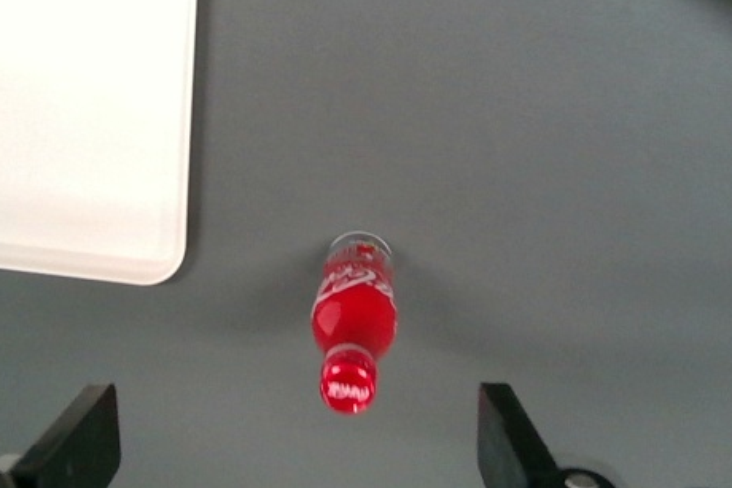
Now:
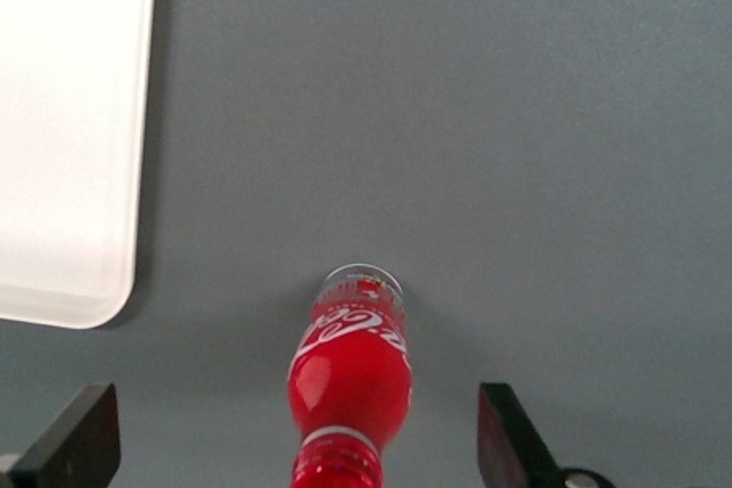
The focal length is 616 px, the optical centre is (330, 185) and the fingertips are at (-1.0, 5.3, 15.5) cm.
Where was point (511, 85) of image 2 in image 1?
[472, 94]
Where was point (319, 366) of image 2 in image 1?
[333, 308]
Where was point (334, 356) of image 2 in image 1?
[344, 301]
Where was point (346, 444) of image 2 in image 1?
[354, 354]
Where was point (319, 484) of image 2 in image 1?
[338, 378]
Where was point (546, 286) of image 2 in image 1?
[501, 247]
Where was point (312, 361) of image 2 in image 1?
[328, 305]
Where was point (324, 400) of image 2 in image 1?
[338, 329]
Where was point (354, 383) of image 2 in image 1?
[357, 318]
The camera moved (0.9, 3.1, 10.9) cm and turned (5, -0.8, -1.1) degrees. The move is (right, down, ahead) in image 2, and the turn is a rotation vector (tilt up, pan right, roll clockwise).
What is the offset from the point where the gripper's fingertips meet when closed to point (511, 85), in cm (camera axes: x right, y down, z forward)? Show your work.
In image 1: (472, 94)
Lens distortion: small
With the camera's turn undone = (472, 94) rotated by (-5, 0.8, 1.1) degrees = (481, 151)
Disparity in y = 151 - 85 = 66 px
Pixels from centre = 151 - 185 = -34 px
Depth = (focal length · move down - pixels from centre · move ahead) / disparity = (616 · 3.1 - (-34) · 10.9) / 66 = (1909.6 - (-370.6)) / 66 = 2280.2 / 66 = 34.5 cm
Right of the camera = (x - centre x) · depth / focal length = (511 - 330) · 34.5 / 616 = 10.1 cm
Down from the camera = (y - centre y) · depth / focal length = (85 - 185) · 34.5 / 616 = -5.6 cm
From the fingertips = (right, down, depth) - fingertips = (10.1, -5.6, 34.5) - (-1.0, 5.3, 15.5) = (11.1, -10.9, 19.0) cm
Would closing now pinch that exact spot? no
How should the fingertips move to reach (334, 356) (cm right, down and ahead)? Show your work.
In image 1: (344, 301)
Lens distortion: small, but the parallax is too slight for a reliable depth
Depth by eye ≈ 24.4 cm
Right of the camera = (x - centre x) · depth / focal length = (334 - 330) · 24.4 / 616 = 0.2 cm
Down from the camera = (y - centre y) · depth / focal length = (356 - 185) · 24.4 / 616 = 6.8 cm
From the fingertips = (right, down, depth) - fingertips = (0.2, 6.8, 24.4) - (-1.0, 5.3, 15.5) = (1.2, 1.5, 8.9) cm
Would closing now pinch that exact spot? no
